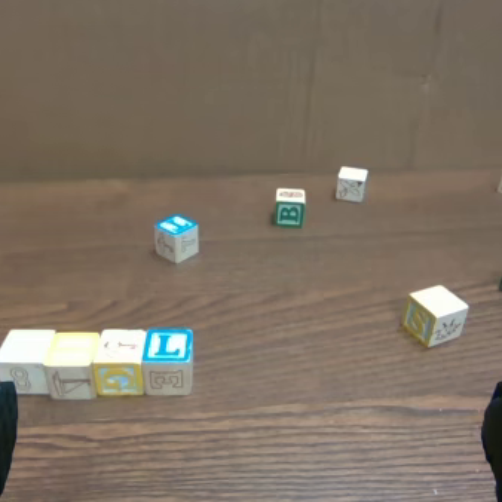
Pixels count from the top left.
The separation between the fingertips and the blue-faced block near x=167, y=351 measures 0.213 m.
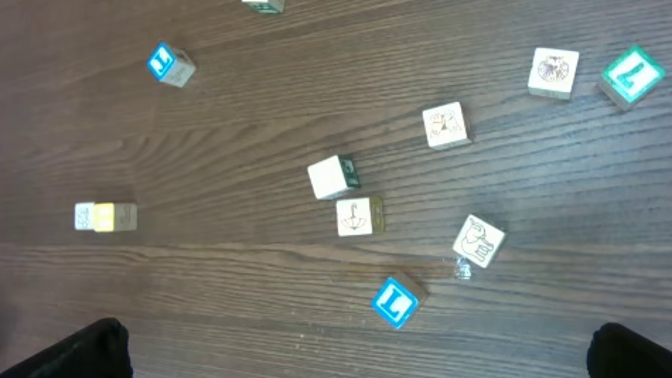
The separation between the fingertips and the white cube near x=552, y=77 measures 0.287 m.
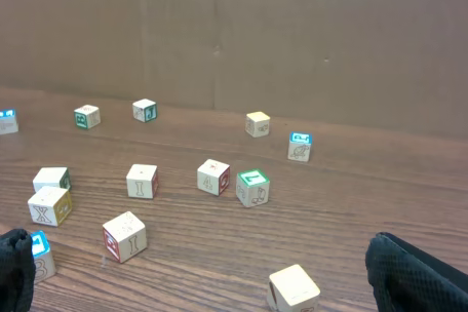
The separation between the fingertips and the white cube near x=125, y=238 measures 0.236 m.
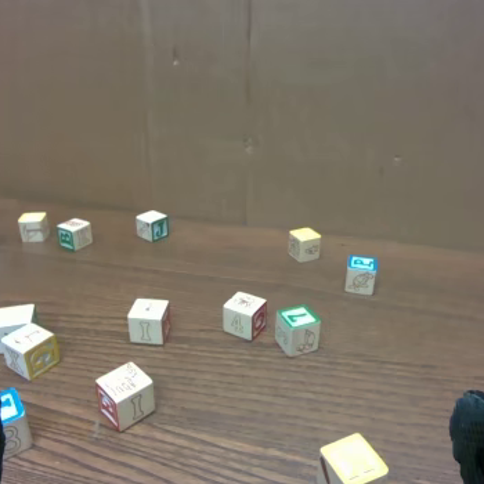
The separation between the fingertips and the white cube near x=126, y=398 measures 0.236 m.
